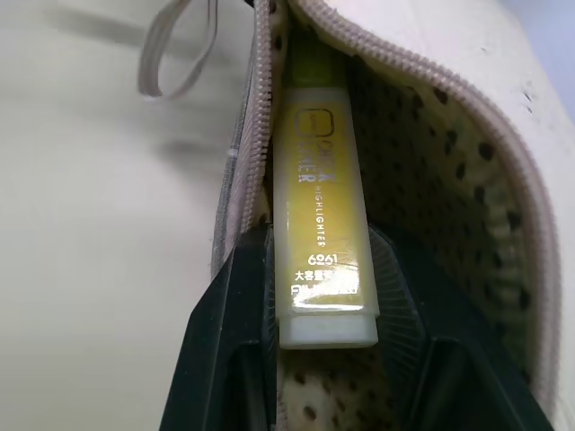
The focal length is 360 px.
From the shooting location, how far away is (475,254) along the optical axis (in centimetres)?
7.5

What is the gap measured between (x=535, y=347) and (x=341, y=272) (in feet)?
0.13

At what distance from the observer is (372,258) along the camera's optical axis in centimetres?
8.4

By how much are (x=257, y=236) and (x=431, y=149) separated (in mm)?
47

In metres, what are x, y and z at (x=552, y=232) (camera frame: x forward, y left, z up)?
(0.064, -0.049, -0.003)

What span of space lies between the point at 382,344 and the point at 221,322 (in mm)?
34

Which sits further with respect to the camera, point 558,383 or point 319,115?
point 319,115

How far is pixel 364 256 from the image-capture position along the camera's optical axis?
0.08 metres

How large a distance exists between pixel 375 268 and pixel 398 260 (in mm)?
10

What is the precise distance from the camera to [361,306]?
2.98 inches

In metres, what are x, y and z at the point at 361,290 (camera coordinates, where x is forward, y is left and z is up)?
(0.077, -0.017, -0.016)

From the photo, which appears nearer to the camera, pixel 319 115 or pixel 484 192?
pixel 484 192

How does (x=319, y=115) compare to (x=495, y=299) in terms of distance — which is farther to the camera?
(x=319, y=115)

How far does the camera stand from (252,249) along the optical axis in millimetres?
81

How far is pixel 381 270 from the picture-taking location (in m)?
0.08

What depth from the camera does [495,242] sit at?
6.8 centimetres

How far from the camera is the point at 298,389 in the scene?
0.09 meters

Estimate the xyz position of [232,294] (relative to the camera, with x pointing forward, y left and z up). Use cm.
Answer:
(6.7, 1.0, -1.5)

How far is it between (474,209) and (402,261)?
0.02m

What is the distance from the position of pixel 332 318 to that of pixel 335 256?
0.01 m

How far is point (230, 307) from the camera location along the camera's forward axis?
0.210 feet
